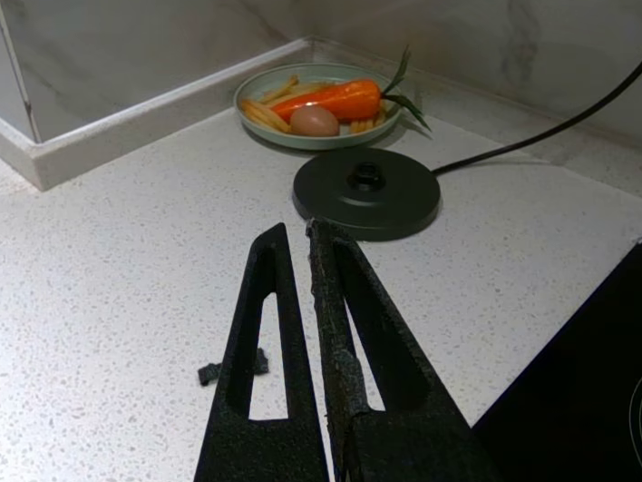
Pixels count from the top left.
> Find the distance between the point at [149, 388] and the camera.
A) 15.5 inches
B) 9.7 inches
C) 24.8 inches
A
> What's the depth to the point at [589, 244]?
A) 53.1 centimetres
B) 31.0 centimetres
A
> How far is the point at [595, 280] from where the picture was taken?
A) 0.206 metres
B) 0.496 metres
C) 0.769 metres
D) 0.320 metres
B
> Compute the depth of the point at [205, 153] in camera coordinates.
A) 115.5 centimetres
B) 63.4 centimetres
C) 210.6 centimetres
B
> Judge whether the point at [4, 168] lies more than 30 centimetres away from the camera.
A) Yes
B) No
A
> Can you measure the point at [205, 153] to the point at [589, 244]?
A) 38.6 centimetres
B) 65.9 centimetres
A
